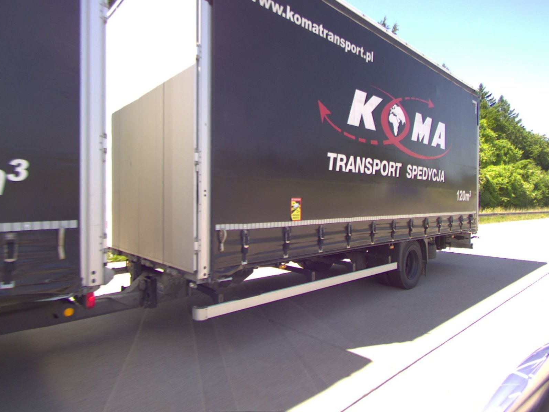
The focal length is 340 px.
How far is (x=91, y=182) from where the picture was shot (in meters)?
4.63

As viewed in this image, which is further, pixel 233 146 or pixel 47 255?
pixel 47 255

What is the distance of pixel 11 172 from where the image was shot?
10058 mm

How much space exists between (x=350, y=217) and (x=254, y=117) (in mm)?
1928

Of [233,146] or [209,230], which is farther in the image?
[209,230]

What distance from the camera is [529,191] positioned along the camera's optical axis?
51.7 meters

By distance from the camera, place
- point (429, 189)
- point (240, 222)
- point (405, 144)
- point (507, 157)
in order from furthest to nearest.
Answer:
point (507, 157)
point (429, 189)
point (405, 144)
point (240, 222)

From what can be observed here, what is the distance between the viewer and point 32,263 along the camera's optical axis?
6903 mm

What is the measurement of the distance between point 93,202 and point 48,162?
7.47 m

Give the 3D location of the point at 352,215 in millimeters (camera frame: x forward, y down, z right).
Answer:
(4606, 122, 1030)

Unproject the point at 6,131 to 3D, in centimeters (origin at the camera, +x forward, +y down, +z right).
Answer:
(987, -220, -823)

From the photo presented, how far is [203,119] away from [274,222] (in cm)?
138

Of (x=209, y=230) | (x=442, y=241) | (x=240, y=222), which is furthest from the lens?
(x=442, y=241)

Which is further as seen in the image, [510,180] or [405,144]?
[510,180]

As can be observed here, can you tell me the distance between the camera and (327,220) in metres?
4.25

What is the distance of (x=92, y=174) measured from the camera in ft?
15.2

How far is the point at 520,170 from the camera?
4703 centimetres

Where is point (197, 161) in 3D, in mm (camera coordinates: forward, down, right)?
(3857, -495, -892)

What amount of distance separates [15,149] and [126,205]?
916 centimetres

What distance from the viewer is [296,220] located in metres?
3.75

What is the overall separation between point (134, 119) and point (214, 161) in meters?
0.97

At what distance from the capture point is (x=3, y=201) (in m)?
10.1

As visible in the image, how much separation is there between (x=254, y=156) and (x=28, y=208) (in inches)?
370
